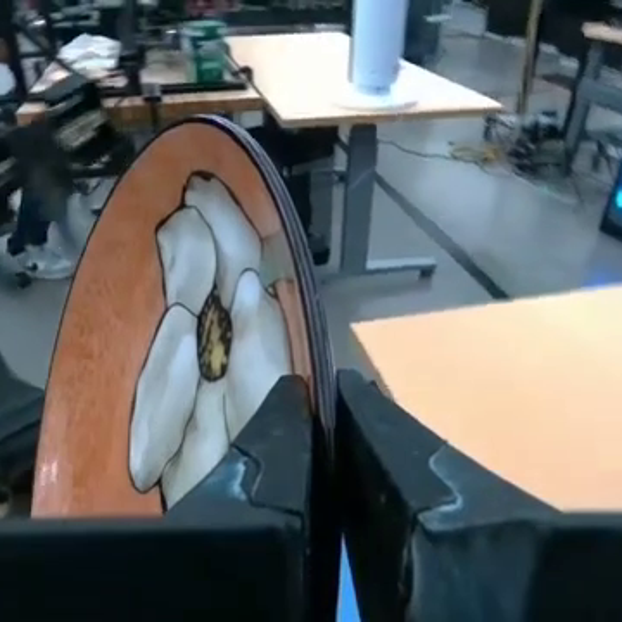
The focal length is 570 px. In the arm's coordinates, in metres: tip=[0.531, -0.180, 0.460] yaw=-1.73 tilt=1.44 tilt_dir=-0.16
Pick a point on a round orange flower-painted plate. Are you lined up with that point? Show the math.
Round orange flower-painted plate: pixel (190, 325)
Where the gripper would land if it went straight down: (322, 407)
Offset right in the image ≈ -0.033 m
Offset up in the image ≈ 0.059 m
Image right, in the arm's axes = (cos(yaw), sin(yaw)) = (cos(-1.73), sin(-1.73)) = (-0.159, -0.987)
Image up, in the arm's axes = (-sin(yaw), cos(yaw)) = (0.987, -0.159)
Move = offset right × image right + offset up × image up = -0.033 × (-0.159, -0.987) + 0.059 × (0.987, -0.159) = (0.063, 0.023) m
Target = tip + move = (0.531, -0.180) + (0.063, 0.023) = (0.594, -0.157) m
Length of the move = √(0.063² + 0.023²) = 0.067 m
Lined up (within 0.02 m)? 0.067 ≥ 0.02, so no
